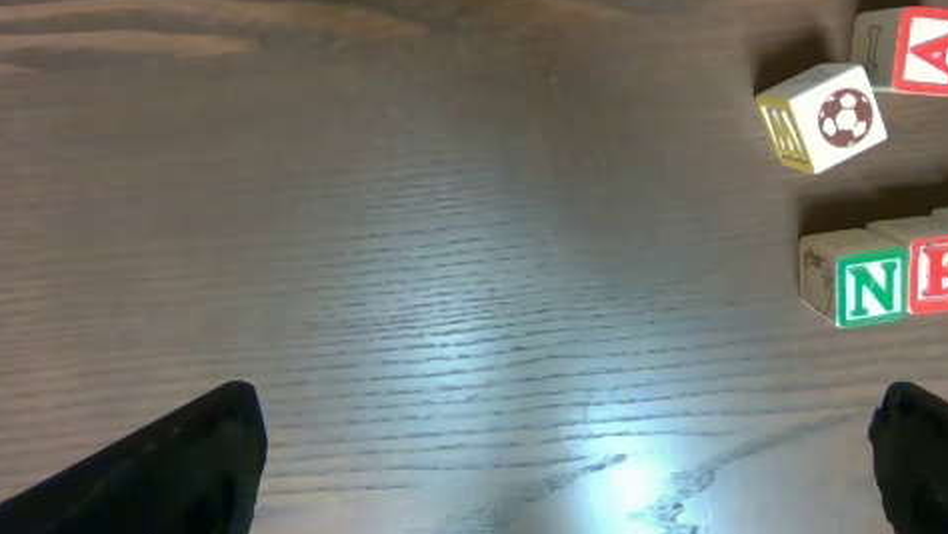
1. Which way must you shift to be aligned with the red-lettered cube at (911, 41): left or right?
right
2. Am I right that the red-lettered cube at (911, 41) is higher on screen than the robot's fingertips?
yes
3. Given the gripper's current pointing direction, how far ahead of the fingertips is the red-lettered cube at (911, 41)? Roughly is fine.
16cm
